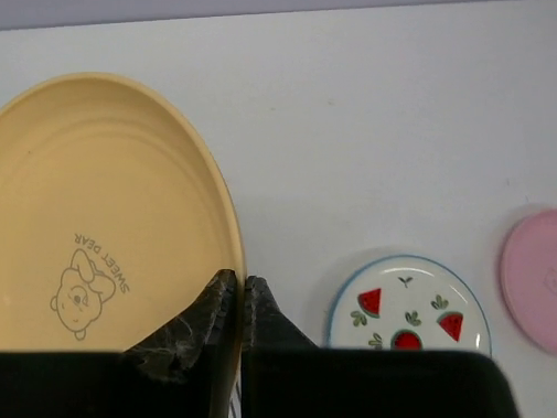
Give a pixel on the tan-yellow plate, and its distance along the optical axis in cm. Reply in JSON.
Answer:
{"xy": [71, 220], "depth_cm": 21.4}

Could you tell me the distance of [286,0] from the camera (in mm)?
608

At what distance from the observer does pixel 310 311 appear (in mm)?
512

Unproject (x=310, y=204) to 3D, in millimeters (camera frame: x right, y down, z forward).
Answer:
(40, -5, 551)

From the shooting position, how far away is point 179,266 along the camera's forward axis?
18.0 cm

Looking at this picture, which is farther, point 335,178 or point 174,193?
point 335,178

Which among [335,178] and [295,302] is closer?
[295,302]

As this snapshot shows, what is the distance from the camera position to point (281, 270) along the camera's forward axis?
0.519 metres

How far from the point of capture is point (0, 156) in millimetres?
226

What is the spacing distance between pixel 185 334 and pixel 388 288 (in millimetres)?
477

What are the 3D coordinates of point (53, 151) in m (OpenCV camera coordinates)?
(-0.116, -0.030, 0.220)

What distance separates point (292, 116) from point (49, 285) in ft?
1.390

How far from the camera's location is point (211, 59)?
57.9 centimetres

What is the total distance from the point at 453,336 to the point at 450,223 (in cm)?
15.0

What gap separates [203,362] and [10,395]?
0.145ft

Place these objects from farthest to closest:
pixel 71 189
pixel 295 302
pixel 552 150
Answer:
pixel 552 150
pixel 295 302
pixel 71 189

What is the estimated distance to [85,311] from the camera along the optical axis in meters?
0.201

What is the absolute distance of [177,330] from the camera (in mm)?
90
